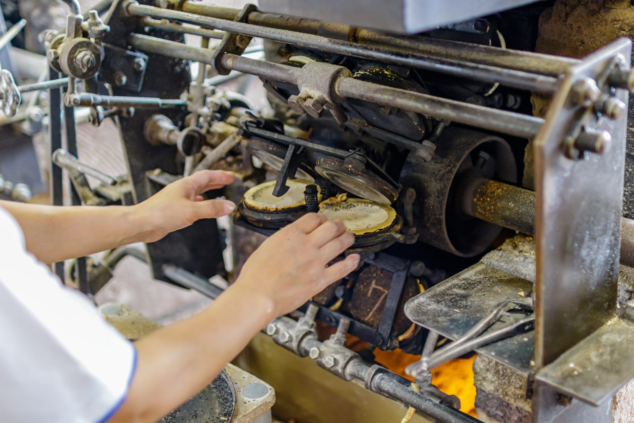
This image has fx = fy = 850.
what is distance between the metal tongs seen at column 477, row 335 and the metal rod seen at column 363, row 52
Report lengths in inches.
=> The distance of the metal tongs seen at column 477, row 335 from the metal rod seen at column 363, row 52 is about 18.2 in.
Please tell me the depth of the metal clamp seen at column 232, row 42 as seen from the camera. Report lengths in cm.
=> From where the picture was taken, the metal clamp seen at column 232, row 42 is about 162.0 cm away.
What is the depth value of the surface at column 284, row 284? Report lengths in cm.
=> The range from the camera to the surface at column 284, row 284 is 124.0 cm.
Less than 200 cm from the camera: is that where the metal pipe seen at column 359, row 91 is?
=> Yes.
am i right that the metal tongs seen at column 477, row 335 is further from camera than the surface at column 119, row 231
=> No.
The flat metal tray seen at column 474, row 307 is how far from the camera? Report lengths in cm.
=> From where the picture was taken, the flat metal tray seen at column 474, row 307 is about 134.1 cm away.
